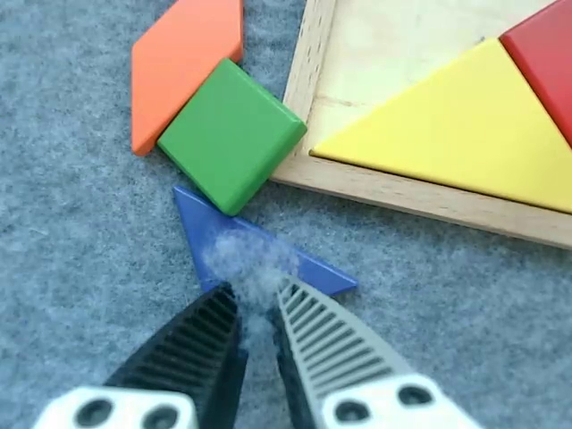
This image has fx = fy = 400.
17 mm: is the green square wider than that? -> Yes.
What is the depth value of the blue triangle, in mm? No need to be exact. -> 124 mm.
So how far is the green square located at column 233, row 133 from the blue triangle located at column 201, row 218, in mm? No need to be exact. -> 28 mm.
